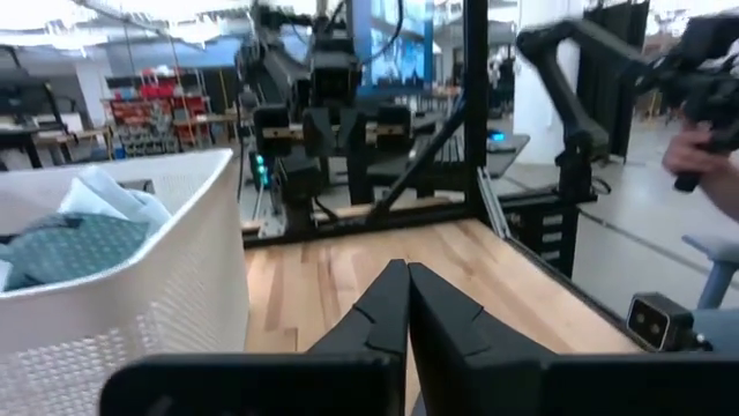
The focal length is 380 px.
So how much further back is the surface at (x=356, y=147) than the surface at (x=198, y=305), then (m)?
0.193 m

What distance is the surface at (x=485, y=73) from the camera at (m)?
0.687 m

How do the surface at (x=221, y=177) and the surface at (x=542, y=275) compare, which is closer to the camera?
the surface at (x=221, y=177)

Relative to the camera, is the surface at (x=58, y=385) nearer than the surface at (x=261, y=312)? Return a boolean.
true

